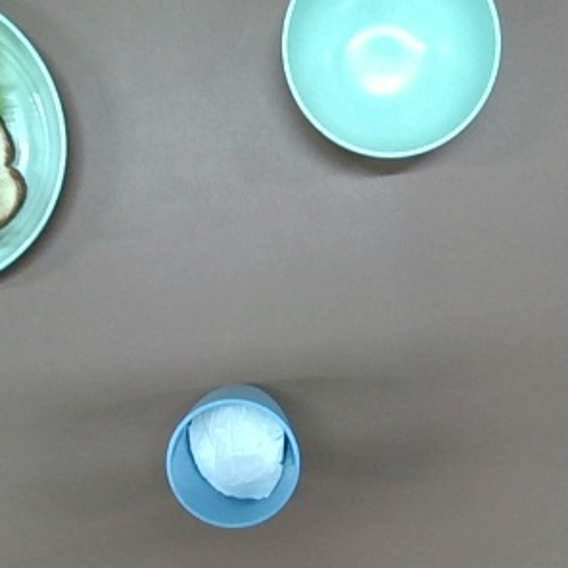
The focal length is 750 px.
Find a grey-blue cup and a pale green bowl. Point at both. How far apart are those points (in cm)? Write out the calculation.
Grey-blue cup: at (227, 511), depth ≈ 46.5 cm
Pale green bowl: at (392, 29), depth ≈ 49.5 cm
Difference in the image plane ≈ 33.2 cm
Depth difference = 49.5 - 46.5 = 3.0 cm
Distance = sqrt(difference in the image plane^2 + depth difference^2) = sqrt(33.2^2 + 3.0^2) = 33.3 cm
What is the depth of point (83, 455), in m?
0.542
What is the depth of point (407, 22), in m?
0.493
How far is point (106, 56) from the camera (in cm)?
50.3
